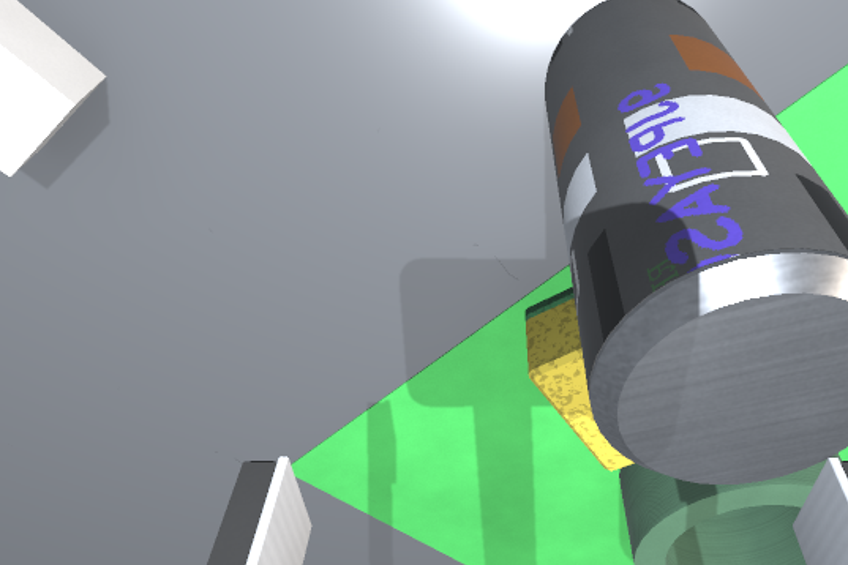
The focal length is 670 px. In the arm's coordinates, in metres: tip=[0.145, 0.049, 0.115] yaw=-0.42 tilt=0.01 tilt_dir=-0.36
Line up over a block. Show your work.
Block: at (2, 68)
Spot straight below the gripper: (526, 152)
Gap right in the image ≈ -0.143 m
Gap up in the image ≈ 0.036 m
Image right, in the arm's axes = (cos(yaw), sin(yaw)) = (cos(-0.42), sin(-0.42)) = (0.913, -0.408)
Image up, in the arm's axes = (-sin(yaw), cos(yaw)) = (0.408, 0.913)
Move = gap right * image right + gap up * image up = -0.143 * (0.913, -0.408) + 0.036 * (0.408, 0.913) = (-0.116, 0.091) m
New position = tip + move = (0.145, 0.049) + (-0.116, 0.091) = (0.029, 0.140) m
Length of the move = sqrt((-0.116)^2 + 0.091^2) = 0.147 m
Lined up before the move (within 0.02 m)? 0.147 >= 0.02, so no
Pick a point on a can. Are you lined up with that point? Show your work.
Can: at (711, 259)
Spot straight below the gripper: (526, 152)
Gap right in the image ≈ 0.020 m
Gap up in the image ≈ 0.047 m, after correcting for the viewing angle (in raw pixels, the point is below the landing spot)
Image right, in the arm's axes = (cos(yaw), sin(yaw)) = (cos(-0.42), sin(-0.42)) = (0.913, -0.408)
Image up, in the arm's axes = (-sin(yaw), cos(yaw)) = (0.408, 0.913)
Move = gap right * image right + gap up * image up = 0.020 * (0.913, -0.408) + 0.047 * (0.408, 0.913) = (0.037, 0.035) m
New position = tip + move = (0.145, 0.049) + (0.037, 0.035) = (0.182, 0.084) m
Length of the move = sqrt(0.037^2 + 0.035^2) = 0.051 m
Lined up (within 0.02 m)? 0.051 >= 0.02, so no
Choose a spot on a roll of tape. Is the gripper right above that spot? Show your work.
Roll of tape: at (719, 545)
Spot straight below the gripper: (526, 152)
Gap right in the image ≈ 0.105 m
Gap up in the image ≈ -0.210 m
Image right, in the arm's axes = (cos(yaw), sin(yaw)) = (cos(-0.42), sin(-0.42)) = (0.913, -0.408)
Image up, in the arm's axes = (-sin(yaw), cos(yaw)) = (0.408, 0.913)
Move = gap right * image right + gap up * image up = 0.105 * (0.913, -0.408) + (-0.210) * (0.408, 0.913) = (0.010, -0.235) m
New position = tip + move = (0.145, 0.049) + (0.010, -0.235) = (0.155, -0.186) m
Length of the move = sqrt(0.010^2 + (-0.235)^2) = 0.235 m
Lined up (within 0.02 m)? 0.235 >= 0.02, so no
